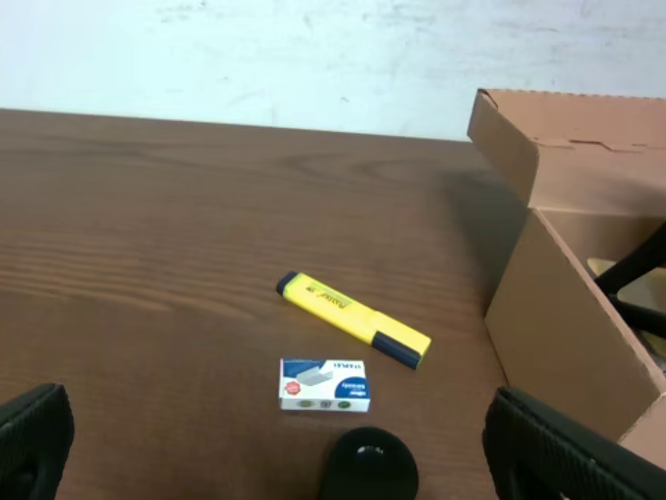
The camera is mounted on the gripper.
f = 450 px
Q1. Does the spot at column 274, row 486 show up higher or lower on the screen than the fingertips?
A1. lower

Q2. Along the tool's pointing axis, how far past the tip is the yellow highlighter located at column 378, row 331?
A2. about 180 millimetres

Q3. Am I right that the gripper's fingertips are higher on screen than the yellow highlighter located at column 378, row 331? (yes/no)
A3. no

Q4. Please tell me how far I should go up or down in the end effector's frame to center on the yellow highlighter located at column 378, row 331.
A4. down 111 millimetres

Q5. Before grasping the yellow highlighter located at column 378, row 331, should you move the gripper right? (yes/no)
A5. yes

